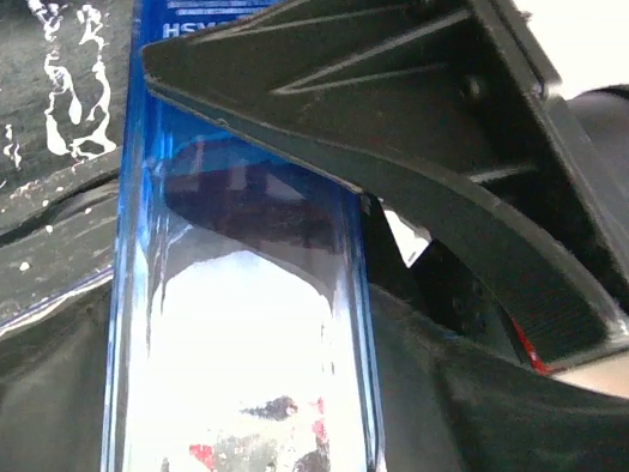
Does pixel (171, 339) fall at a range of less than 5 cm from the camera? No.
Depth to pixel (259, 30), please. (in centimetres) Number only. 12.6
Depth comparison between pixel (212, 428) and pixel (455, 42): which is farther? pixel (455, 42)
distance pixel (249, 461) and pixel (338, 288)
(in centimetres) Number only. 4.1
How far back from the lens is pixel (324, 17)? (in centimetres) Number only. 13.0
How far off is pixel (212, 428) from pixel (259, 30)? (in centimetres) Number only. 9.4
